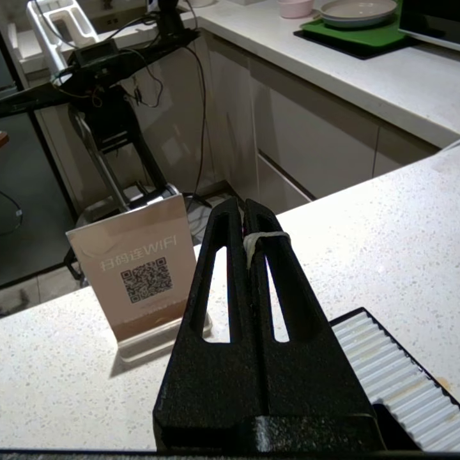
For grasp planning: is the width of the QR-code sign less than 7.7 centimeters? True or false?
true
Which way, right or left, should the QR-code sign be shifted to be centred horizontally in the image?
right
